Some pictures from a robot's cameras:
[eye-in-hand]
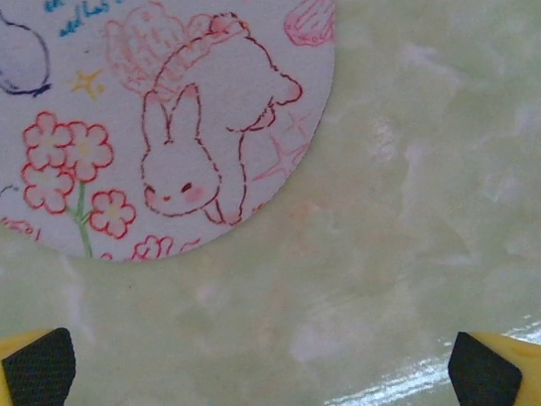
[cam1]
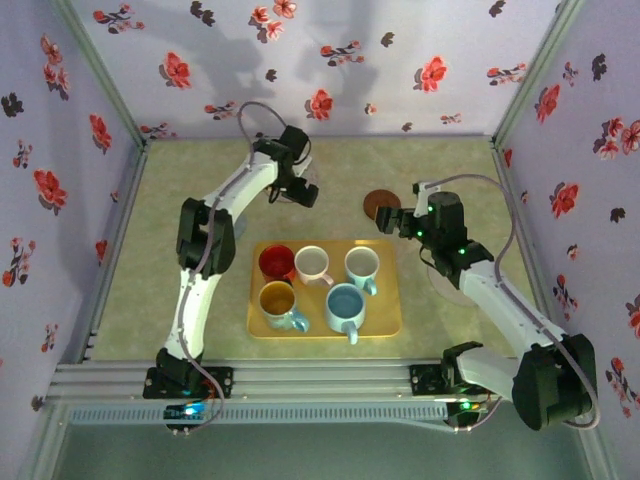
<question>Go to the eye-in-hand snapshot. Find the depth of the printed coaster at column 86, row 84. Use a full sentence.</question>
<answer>The camera's distance to the printed coaster at column 86, row 84 comes out to 146 millimeters.</answer>
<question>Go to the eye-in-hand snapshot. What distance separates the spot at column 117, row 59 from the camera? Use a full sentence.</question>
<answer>In camera coordinates, the spot at column 117, row 59 has a depth of 145 millimeters.</answer>
